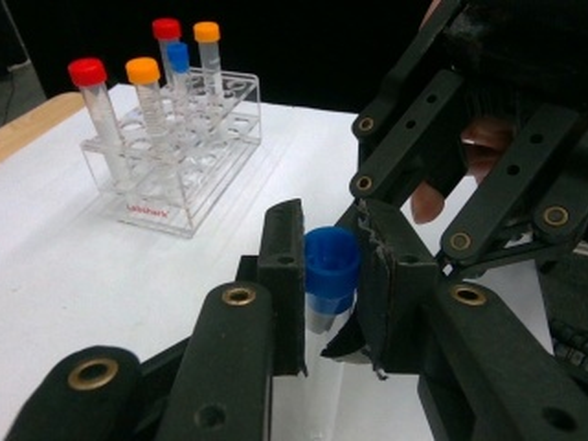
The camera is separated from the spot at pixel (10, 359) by 9 inches.
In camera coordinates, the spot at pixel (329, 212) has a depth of 13 inches.
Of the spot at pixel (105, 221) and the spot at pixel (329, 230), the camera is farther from the spot at pixel (105, 221).
